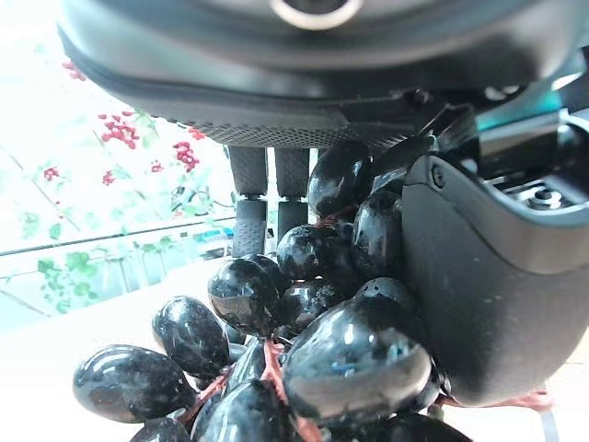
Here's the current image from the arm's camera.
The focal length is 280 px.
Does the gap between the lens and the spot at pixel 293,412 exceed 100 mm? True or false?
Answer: false
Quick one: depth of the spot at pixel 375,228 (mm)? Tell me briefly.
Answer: I'd estimate 82 mm.
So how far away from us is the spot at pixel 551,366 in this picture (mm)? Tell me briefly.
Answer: Its depth is about 74 mm.
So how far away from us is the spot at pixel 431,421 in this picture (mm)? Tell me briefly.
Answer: It's roughly 83 mm from the lens.
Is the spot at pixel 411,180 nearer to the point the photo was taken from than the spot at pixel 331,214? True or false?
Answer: true
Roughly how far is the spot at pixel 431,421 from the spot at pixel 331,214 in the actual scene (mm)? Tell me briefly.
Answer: 72 mm
